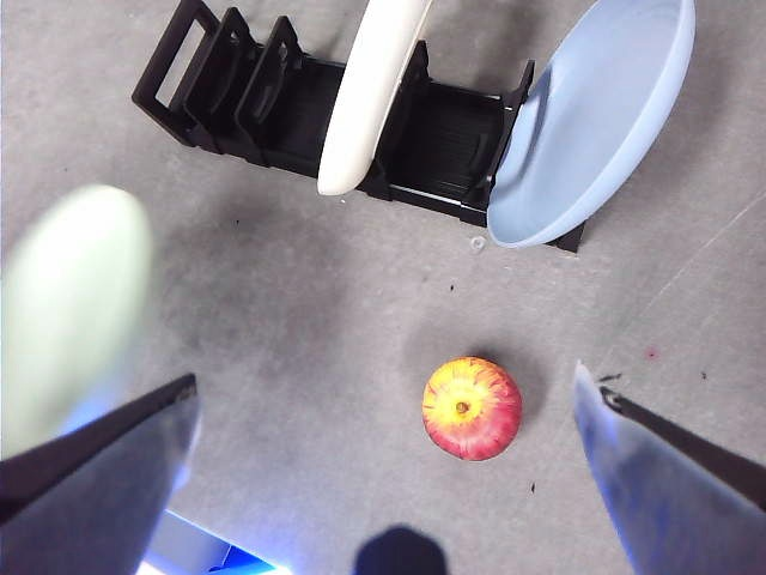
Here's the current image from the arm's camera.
[request] Specify the displacement of the fingertips to the apple seen at (x=473, y=409), resolved along the gripper's left-right, up-down and forward-back axes.
A: left: 5.5cm / down: 13.7cm / forward: 19.3cm
B: left: 5.5cm / up: 13.7cm / forward: 19.3cm
C: right: 5.5cm / down: 13.7cm / forward: 19.3cm
D: right: 5.5cm / up: 13.7cm / forward: 19.3cm
[reply] C
